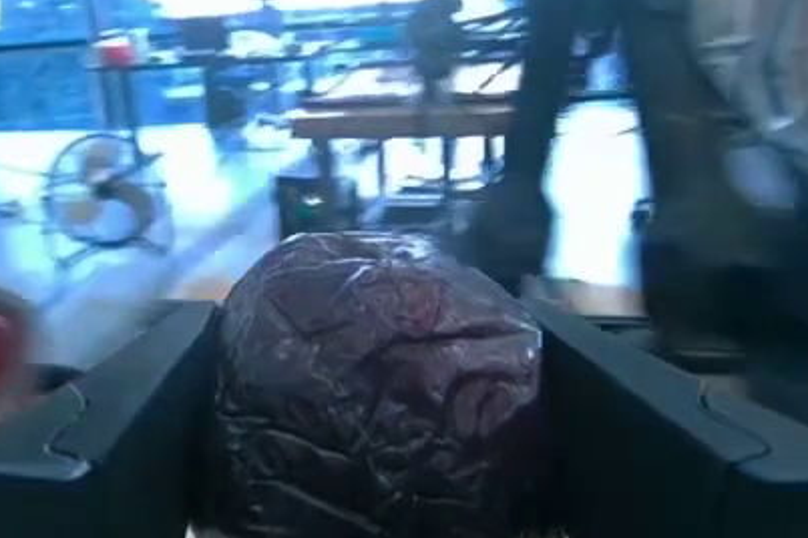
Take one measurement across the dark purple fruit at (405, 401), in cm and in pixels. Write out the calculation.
Physical span ≈ 4.3 cm
Edge pixels: (216, 401), (541, 401)
Span in the image = 541 - 216 = 325 px
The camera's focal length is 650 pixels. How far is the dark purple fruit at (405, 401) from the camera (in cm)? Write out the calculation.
Depth = focal length · physical span / span in the image = 650 · 4.3 / 325 = 8.6 cm
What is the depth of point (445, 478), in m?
0.081
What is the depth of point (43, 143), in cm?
458.3
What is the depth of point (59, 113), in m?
4.579
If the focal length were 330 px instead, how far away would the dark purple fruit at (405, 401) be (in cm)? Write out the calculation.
Depth = focal length · physical span / span in the image = 330 · 4.3 / 325 = 4.4 cm
